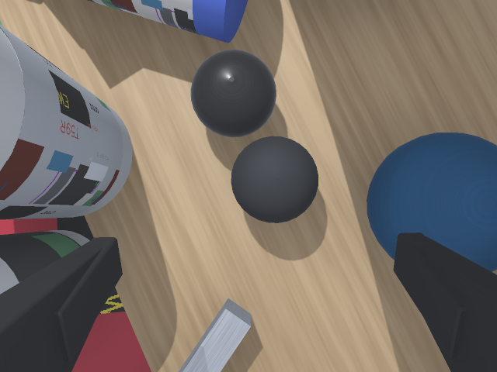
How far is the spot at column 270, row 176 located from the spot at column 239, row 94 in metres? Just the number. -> 0.04
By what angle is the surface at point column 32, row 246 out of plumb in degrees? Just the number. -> 0
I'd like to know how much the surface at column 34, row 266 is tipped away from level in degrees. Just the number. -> 90
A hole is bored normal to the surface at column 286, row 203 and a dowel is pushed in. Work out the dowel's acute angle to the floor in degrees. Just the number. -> 52
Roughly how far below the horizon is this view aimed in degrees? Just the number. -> 86
